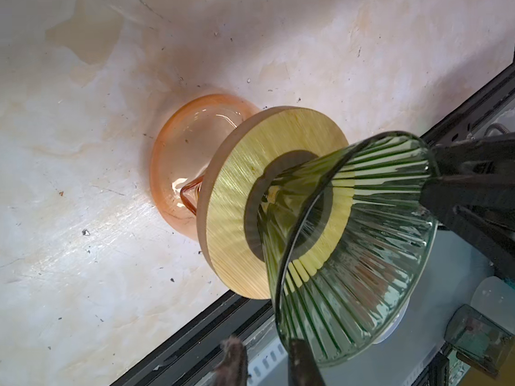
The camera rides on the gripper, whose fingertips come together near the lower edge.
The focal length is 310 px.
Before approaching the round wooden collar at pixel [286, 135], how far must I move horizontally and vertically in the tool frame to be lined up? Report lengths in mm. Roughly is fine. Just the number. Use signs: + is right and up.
12, 42
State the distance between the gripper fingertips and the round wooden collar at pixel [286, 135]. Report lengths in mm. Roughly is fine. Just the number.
94
